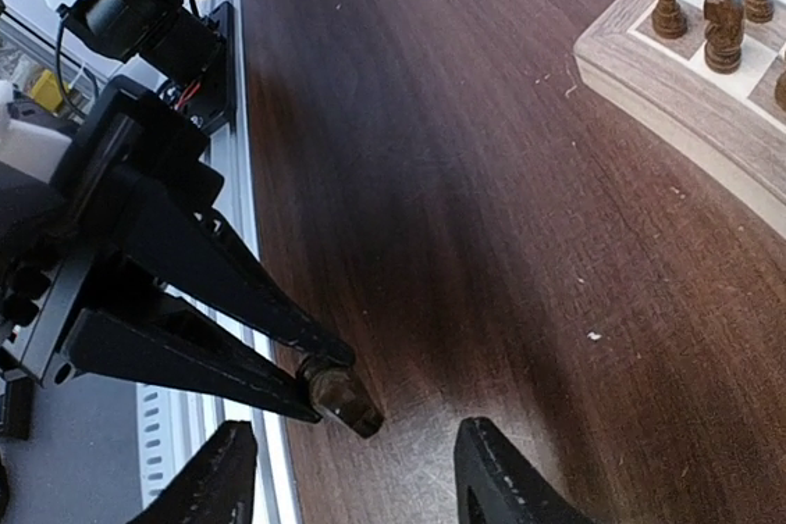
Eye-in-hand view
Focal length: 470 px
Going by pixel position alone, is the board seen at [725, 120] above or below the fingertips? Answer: Above
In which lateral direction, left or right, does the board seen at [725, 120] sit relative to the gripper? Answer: Right
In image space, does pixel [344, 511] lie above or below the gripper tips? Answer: Below
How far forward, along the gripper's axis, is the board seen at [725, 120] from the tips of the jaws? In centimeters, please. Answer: Roughly 8 cm
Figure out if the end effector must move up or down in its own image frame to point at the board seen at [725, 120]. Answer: Up
